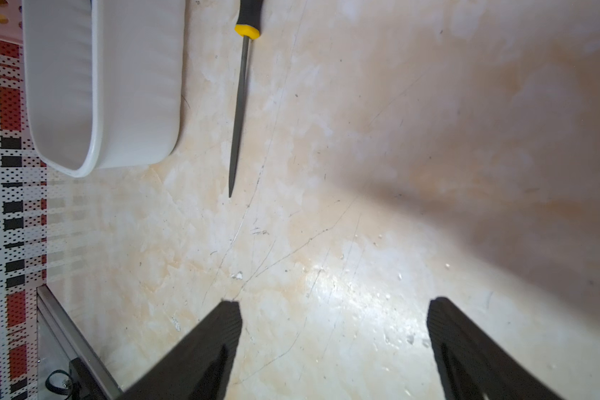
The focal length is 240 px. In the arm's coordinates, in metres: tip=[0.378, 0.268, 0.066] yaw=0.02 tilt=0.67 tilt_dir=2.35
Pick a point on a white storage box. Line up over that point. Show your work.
White storage box: pixel (103, 53)
Spot straight below the gripper: (376, 273)
Offset right in the image ≈ -0.165 m
Offset up in the image ≈ 0.130 m
Image right, in the arm's axes = (cos(yaw), sin(yaw)) = (cos(0.02), sin(0.02)) = (1.000, 0.020)
Image up, in the arm's axes = (-sin(yaw), cos(yaw)) = (-0.020, 1.000)
Move = offset right · image right + offset up · image up = -0.165 · (1.000, 0.020) + 0.130 · (-0.020, 1.000) = (-0.168, 0.127) m
New position = tip + move = (0.378, 0.268) + (-0.168, 0.127) = (0.210, 0.395) m
Length of the move = √((-0.168)² + 0.127²) = 0.211 m
Lined up before moving (within 0.02 m)? 0.211 ≥ 0.02, so no
